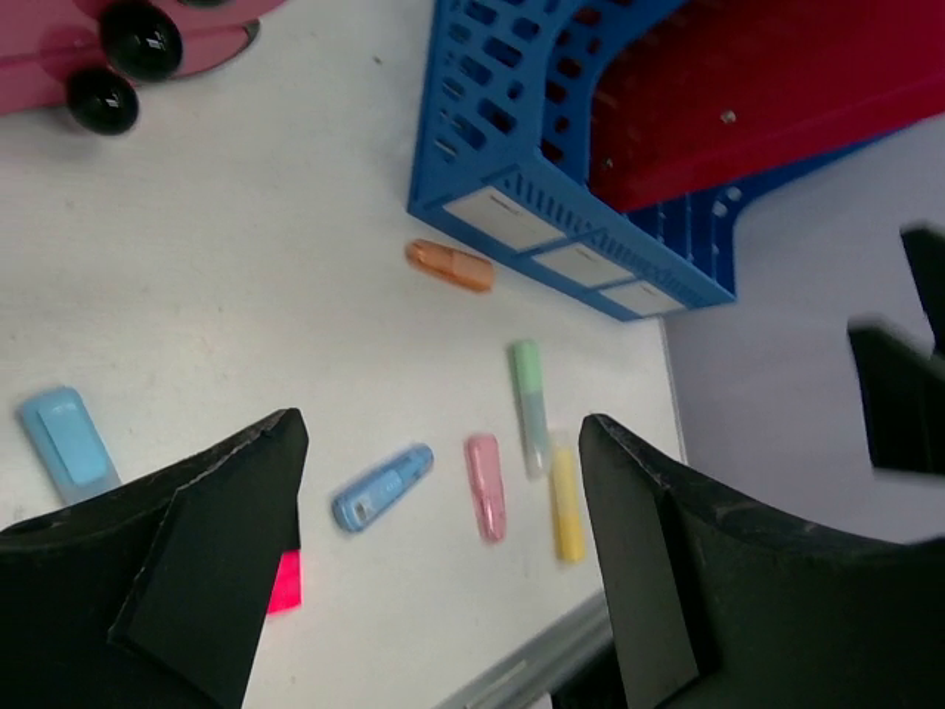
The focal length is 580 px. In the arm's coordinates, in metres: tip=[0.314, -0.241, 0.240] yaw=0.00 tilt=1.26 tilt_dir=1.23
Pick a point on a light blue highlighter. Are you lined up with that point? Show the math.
Light blue highlighter: at (61, 429)
Going straight down, the gripper lands at: (150, 459)
Error right in the picture ≈ -0.044 m
Error up in the picture ≈ 0.011 m
Picture right, in the arm's axes = (cos(yaw), sin(yaw)) = (cos(0.00), sin(0.00)) = (1.000, 0.000)
Picture up, in the arm's axes = (-sin(yaw), cos(yaw)) = (0.000, 1.000)
Move = error right * picture right + error up * picture up = -0.044 * (1.000, 0.000) + 0.011 * (0.000, 1.000) = (-0.044, 0.011) m
Goal = tip + move = (0.314, -0.241) + (-0.044, 0.011) = (0.270, -0.230) m
Distance to move = sqrt((-0.044)^2 + 0.011^2) = 0.045 m
Lined up (within 0.02 m)? 0.045 >= 0.02, so no
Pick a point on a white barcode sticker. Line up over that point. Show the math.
White barcode sticker: at (488, 210)
Going straight down, the gripper lands at: (150, 459)
Error right in the picture ≈ 0.189 m
Error up in the picture ≈ 0.186 m
Picture right, in the arm's axes = (cos(yaw), sin(yaw)) = (cos(0.00), sin(0.00)) = (1.000, 0.000)
Picture up, in the arm's axes = (-sin(yaw), cos(yaw)) = (0.000, 1.000)
Move = error right * picture right + error up * picture up = 0.189 * (1.000, 0.000) + 0.186 * (0.000, 1.000) = (0.189, 0.186) m
Goal = tip + move = (0.314, -0.241) + (0.189, 0.186) = (0.503, -0.055) m
Distance to move = sqrt(0.189^2 + 0.186^2) = 0.265 m
Lined up already (within 0.02 m)? 0.265 >= 0.02, so no
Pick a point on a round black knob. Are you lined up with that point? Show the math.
Round black knob: at (142, 43)
Going straight down, the gripper lands at: (150, 459)
Error right in the picture ≈ -0.055 m
Error up in the picture ≈ 0.153 m
Picture right, in the arm's axes = (cos(yaw), sin(yaw)) = (cos(0.00), sin(0.00)) = (1.000, 0.000)
Picture up, in the arm's axes = (-sin(yaw), cos(yaw)) = (0.000, 1.000)
Move = error right * picture right + error up * picture up = -0.055 * (1.000, 0.000) + 0.153 * (0.000, 1.000) = (-0.055, 0.153) m
Goal = tip + move = (0.314, -0.241) + (-0.055, 0.153) = (0.259, -0.088) m
Distance to move = sqrt((-0.055)^2 + 0.153^2) = 0.163 m
Lined up (within 0.02 m)? 0.163 >= 0.02, so no
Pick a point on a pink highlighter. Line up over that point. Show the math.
Pink highlighter: at (480, 446)
Going straight down, the gripper lands at: (150, 459)
Error right in the picture ≈ 0.237 m
Error up in the picture ≈ 0.020 m
Picture right, in the arm's axes = (cos(yaw), sin(yaw)) = (cos(0.00), sin(0.00)) = (1.000, 0.000)
Picture up, in the arm's axes = (-sin(yaw), cos(yaw)) = (0.000, 1.000)
Move = error right * picture right + error up * picture up = 0.237 * (1.000, 0.000) + 0.020 * (0.000, 1.000) = (0.237, 0.020) m
Goal = tip + move = (0.314, -0.241) + (0.237, 0.020) = (0.551, -0.221) m
Distance to move = sqrt(0.237^2 + 0.020^2) = 0.238 m
Lined up already (within 0.02 m)? 0.238 >= 0.02, so no
